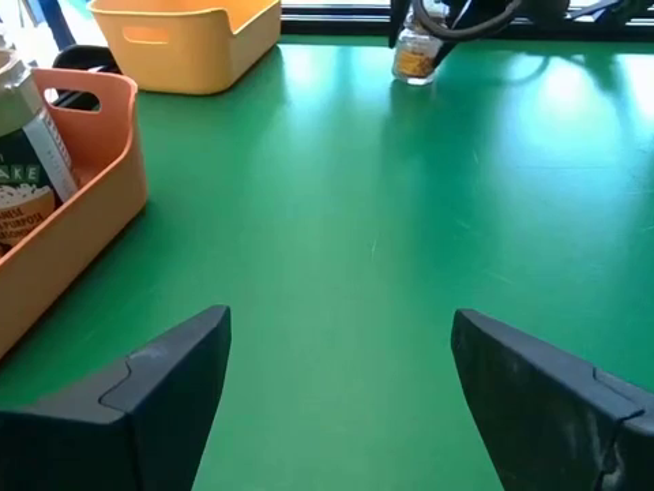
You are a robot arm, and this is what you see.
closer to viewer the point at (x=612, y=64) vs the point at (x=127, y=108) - The point at (x=127, y=108).
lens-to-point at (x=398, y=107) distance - 39 centimeters.
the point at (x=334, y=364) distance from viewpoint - 21 centimeters.
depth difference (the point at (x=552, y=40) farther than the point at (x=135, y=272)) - 25 centimeters.
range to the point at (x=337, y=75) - 45 centimeters.
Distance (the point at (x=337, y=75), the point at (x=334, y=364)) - 33 centimeters.
